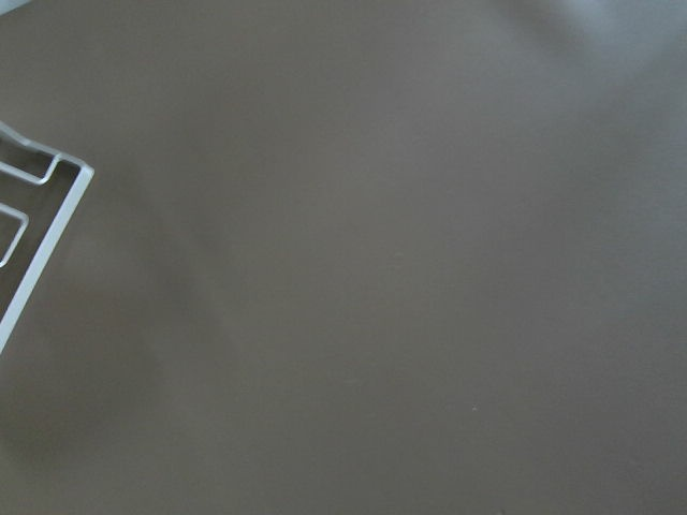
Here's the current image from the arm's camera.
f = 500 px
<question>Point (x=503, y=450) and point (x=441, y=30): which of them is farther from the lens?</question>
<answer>Point (x=441, y=30).</answer>
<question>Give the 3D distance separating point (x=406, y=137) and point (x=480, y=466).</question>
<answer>23.4cm.</answer>
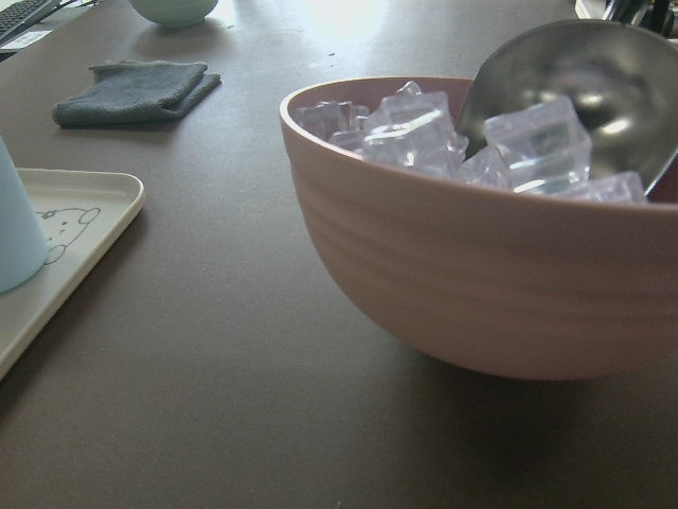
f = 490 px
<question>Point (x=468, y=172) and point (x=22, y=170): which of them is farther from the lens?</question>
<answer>Point (x=22, y=170).</answer>
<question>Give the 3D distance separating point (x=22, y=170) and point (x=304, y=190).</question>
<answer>34.0cm.</answer>
